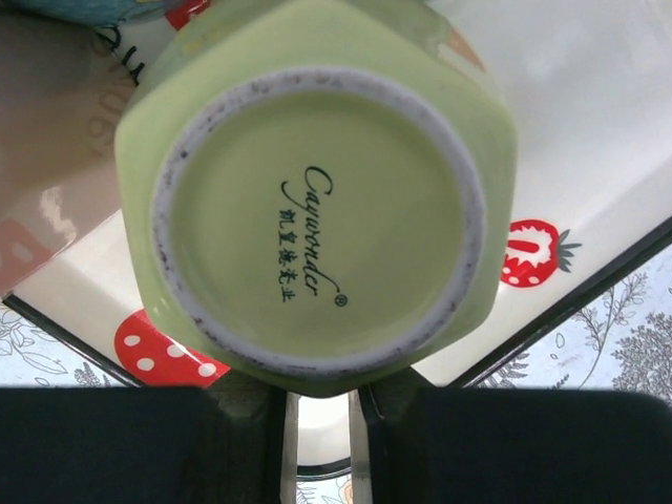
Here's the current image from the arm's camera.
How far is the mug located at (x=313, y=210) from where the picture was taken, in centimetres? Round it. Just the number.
7
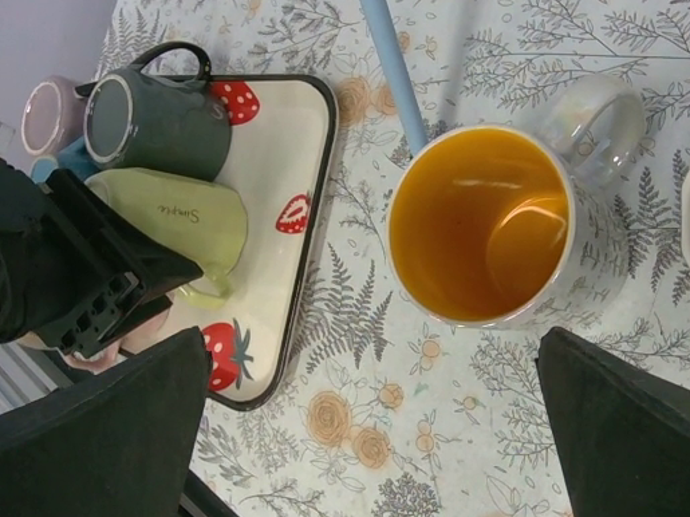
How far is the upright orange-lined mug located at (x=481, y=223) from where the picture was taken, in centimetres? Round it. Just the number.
33
